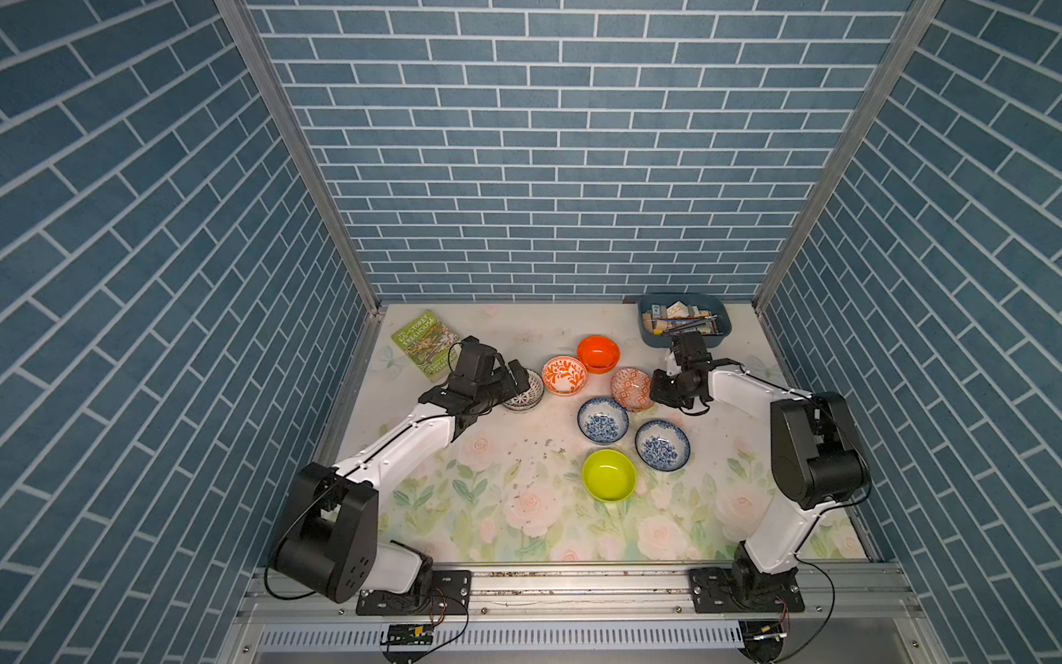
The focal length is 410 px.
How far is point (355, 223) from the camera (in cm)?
105.6
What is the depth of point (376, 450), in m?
0.499
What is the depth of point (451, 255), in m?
1.135
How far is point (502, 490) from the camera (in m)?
0.876
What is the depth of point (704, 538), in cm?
81.9
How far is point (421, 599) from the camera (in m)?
0.664
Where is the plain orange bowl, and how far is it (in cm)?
(597, 354), 108.6 cm
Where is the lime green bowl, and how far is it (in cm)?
(610, 476), 89.3 cm
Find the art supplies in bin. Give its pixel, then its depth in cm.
(678, 318), 116.7 cm
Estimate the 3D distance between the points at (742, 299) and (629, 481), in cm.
72.9
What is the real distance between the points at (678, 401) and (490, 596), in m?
0.528
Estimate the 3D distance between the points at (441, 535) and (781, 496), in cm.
62.2
